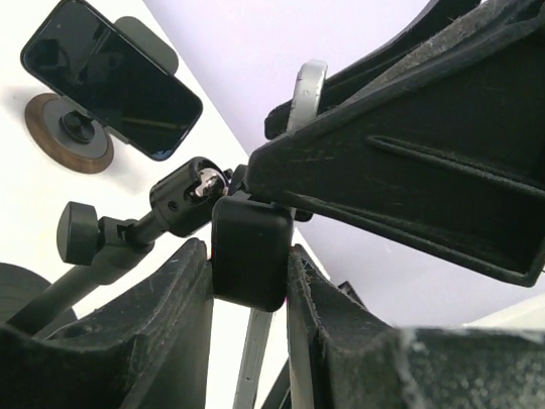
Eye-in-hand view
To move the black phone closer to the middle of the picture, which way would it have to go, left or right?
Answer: Right
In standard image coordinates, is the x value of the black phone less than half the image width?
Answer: Yes
